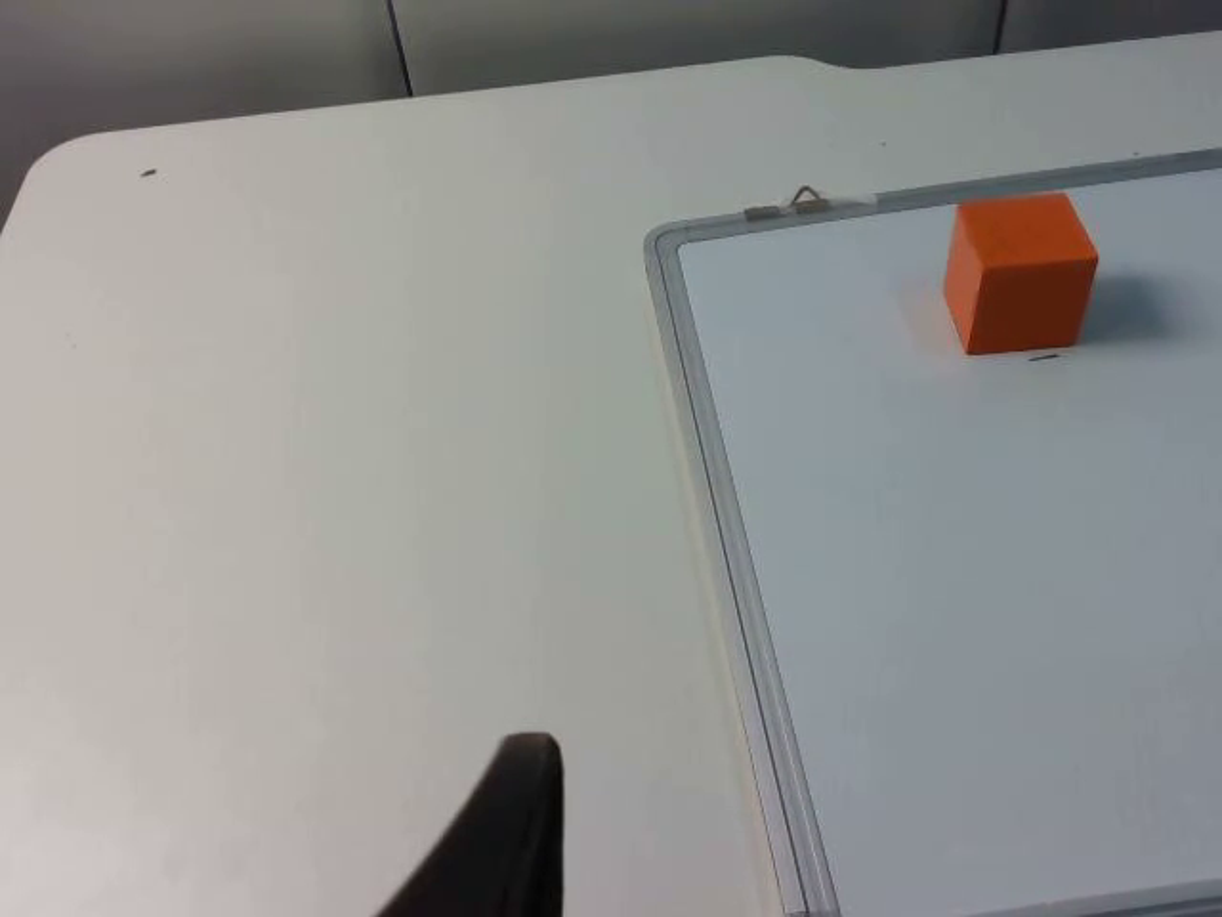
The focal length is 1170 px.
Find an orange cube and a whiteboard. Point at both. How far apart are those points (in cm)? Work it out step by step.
Orange cube: at (1024, 258), depth ≈ 49.7 cm
Whiteboard: at (982, 549), depth ≈ 46.6 cm
Offset across the image ≈ 12.4 cm
Depth offset = 49.7 − 46.6 = 3.1 cm
Straight-line distance = √(offset across the image² + depth offset²) = √(12.4² + 3.1²) = 12.8 cm
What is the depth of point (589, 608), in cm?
46.7
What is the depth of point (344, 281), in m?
0.621
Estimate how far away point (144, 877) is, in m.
0.406
